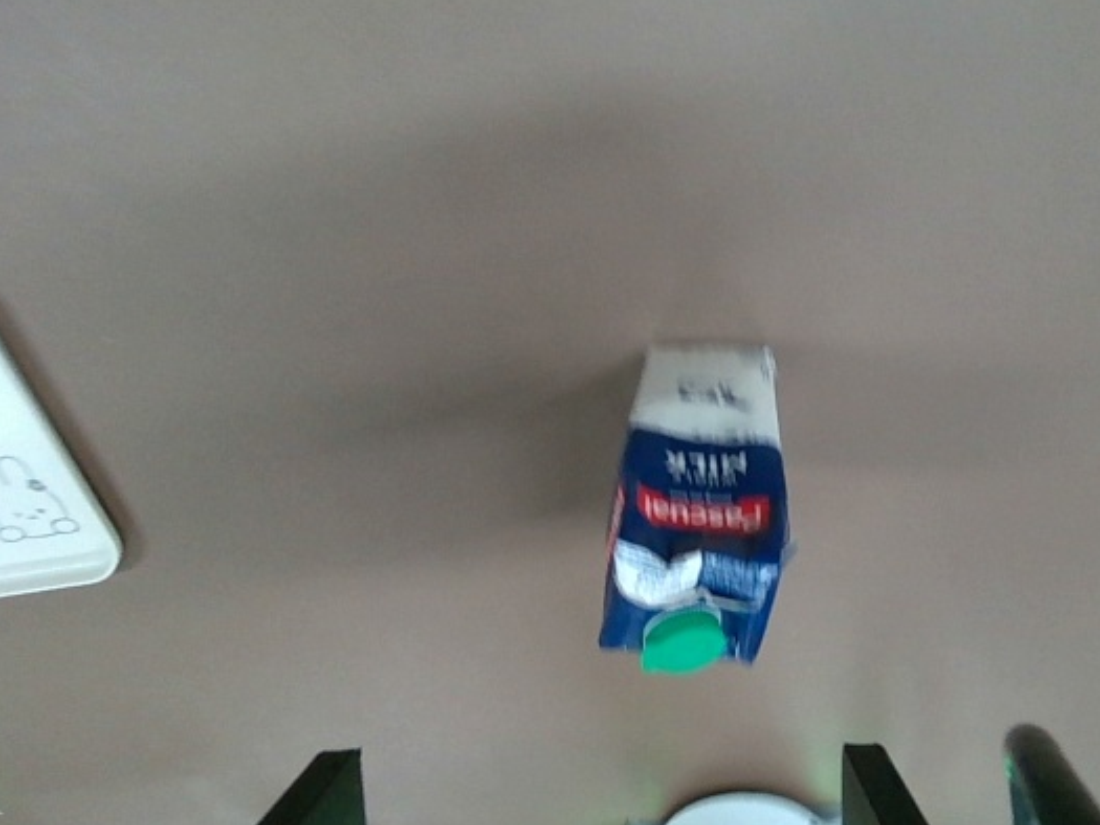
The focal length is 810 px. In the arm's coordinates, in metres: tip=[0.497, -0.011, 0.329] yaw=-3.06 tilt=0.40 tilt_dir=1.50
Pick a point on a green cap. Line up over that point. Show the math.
Green cap: pixel (686, 639)
Spot straight below the gripper: (667, 283)
Offset right in the picture ≈ 0.016 m
Offset up in the picture ≈ -0.084 m
Picture right, in the arm's axes = (cos(yaw), sin(yaw)) = (cos(-3.06), sin(-3.06)) = (-0.997, -0.082)
Picture up, in the arm's axes = (-sin(yaw), cos(yaw)) = (0.082, -0.997)
Move = offset right · picture right + offset up · picture up = 0.016 · (-0.997, -0.082) + (-0.084) · (0.082, -0.997) = (-0.023, 0.082) m
Target = tip + move = (0.497, -0.011) + (-0.023, 0.082) = (0.474, 0.071) m
Length of the move = √((-0.023)² + 0.082²) = 0.085 m
Lined up to begin with (within 0.02 m)? 0.085 ≥ 0.02, so no
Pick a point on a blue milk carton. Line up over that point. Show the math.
Blue milk carton: pixel (700, 497)
Spot straight below the gripper: (667, 283)
Offset right in the picture ≈ 0.020 m
Offset up in the picture ≈ -0.046 m
Picture right, in the arm's axes = (cos(yaw), sin(yaw)) = (cos(-3.06), sin(-3.06)) = (-0.997, -0.082)
Picture up, in the arm's axes = (-sin(yaw), cos(yaw)) = (0.082, -0.997)
Move = offset right · picture right + offset up · picture up = 0.020 · (-0.997, -0.082) + (-0.046) · (0.082, -0.997) = (-0.024, 0.044) m
Target = tip + move = (0.497, -0.011) + (-0.024, 0.044) = (0.473, 0.033) m
Length of the move = √((-0.024)² + 0.044²) = 0.050 m
Lined up to begin with (within 0.02 m)? 0.050 ≥ 0.02, so no
